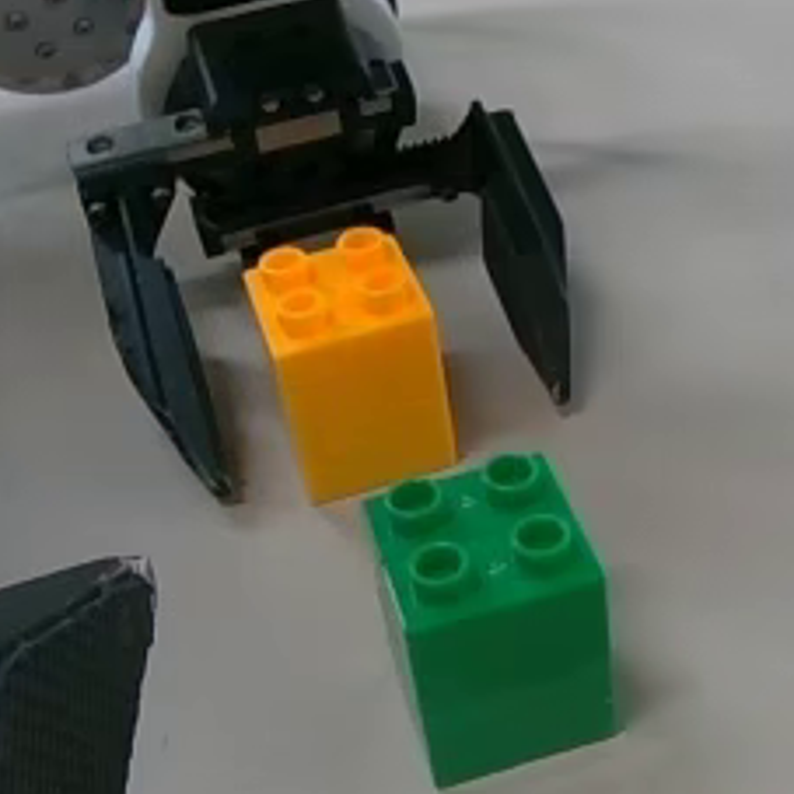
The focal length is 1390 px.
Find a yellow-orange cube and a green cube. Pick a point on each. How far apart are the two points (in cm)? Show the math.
Yellow-orange cube: pixel (348, 320), depth ≈ 25.2 cm
Green cube: pixel (494, 582), depth ≈ 20.0 cm
Difference in the image plane ≈ 5.0 cm
Depth difference = 25.2 − 20.0 = 5.2 cm
Total distance = √(difference in the image plane² + depth difference²) = √(5.0² + 5.2²) = 7.2 cm
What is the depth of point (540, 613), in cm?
19.9
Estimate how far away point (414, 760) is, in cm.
22.4
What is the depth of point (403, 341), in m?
0.25
